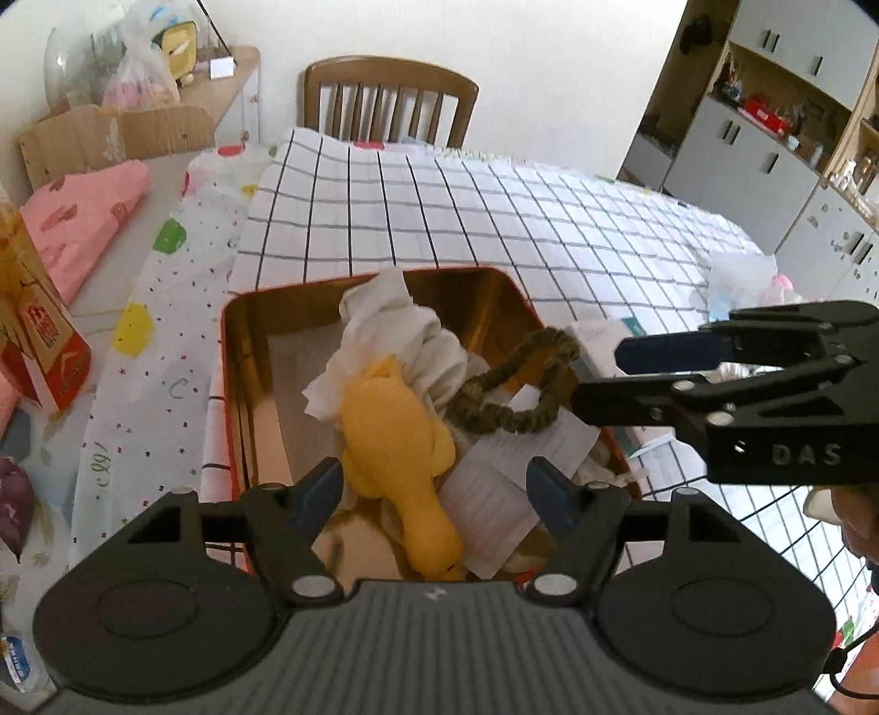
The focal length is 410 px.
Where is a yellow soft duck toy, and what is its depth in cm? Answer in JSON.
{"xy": [395, 440], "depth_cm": 18.3}
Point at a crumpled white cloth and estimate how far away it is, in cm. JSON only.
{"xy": [395, 330], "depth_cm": 21.4}
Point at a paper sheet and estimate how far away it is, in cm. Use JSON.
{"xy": [495, 495], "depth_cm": 18.6}
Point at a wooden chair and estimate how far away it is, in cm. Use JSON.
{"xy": [389, 99], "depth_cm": 96.2}
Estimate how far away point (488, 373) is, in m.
0.228
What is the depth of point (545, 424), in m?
0.191
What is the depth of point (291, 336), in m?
0.251
